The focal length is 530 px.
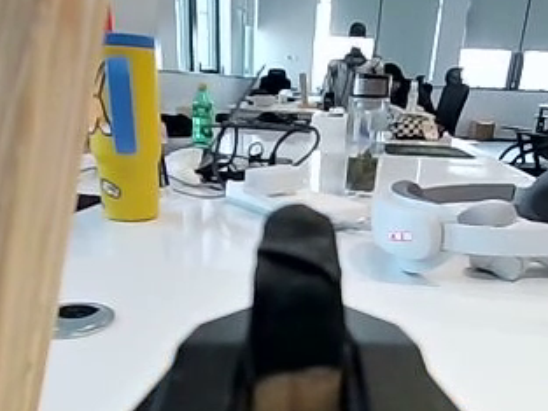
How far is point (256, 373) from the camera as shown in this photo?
0.243 feet

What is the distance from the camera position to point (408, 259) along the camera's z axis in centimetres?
43.9

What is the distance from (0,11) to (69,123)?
2.2 cm

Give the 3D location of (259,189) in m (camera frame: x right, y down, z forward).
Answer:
(-0.018, -0.019, 0.703)

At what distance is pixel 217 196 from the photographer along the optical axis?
72.7 cm

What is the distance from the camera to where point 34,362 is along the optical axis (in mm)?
123

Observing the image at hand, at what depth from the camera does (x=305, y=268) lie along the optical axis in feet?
0.244

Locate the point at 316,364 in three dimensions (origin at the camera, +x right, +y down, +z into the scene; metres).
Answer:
(0.006, 0.023, 0.073)

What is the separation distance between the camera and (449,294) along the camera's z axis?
1.258 feet

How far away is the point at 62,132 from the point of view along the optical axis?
0.377ft

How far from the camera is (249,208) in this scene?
65.4 cm

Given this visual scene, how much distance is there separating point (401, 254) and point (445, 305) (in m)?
0.083

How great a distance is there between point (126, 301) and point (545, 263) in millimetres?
341

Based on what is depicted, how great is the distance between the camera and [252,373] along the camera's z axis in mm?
74

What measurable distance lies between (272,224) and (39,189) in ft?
0.180

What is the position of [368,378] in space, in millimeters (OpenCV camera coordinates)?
(13, 24, 70)
